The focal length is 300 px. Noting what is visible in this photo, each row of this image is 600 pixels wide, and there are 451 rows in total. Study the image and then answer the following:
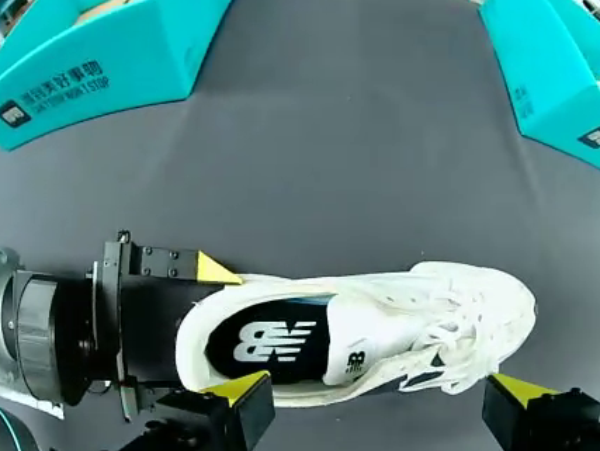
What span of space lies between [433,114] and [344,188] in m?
0.142

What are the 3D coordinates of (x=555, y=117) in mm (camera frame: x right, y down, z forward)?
(291, -151, 241)

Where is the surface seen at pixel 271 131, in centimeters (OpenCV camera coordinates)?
(-3.0, -9.0, 27.6)

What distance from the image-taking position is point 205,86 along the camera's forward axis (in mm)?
287

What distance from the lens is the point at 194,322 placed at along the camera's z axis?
14.3 cm

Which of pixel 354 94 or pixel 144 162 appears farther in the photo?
pixel 354 94

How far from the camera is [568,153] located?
298 mm

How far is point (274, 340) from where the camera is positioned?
197 mm

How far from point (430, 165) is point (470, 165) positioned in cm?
5.1

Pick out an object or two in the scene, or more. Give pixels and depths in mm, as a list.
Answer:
- dark insole (267, 340): 197 mm

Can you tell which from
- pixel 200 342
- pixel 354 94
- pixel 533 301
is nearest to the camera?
pixel 200 342

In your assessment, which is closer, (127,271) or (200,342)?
(200,342)

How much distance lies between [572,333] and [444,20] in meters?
0.499

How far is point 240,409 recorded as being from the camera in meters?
0.080

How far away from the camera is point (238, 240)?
25.1 centimetres

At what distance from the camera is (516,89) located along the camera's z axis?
11.57 inches

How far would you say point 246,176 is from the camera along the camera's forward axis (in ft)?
0.867

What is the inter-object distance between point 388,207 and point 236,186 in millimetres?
139
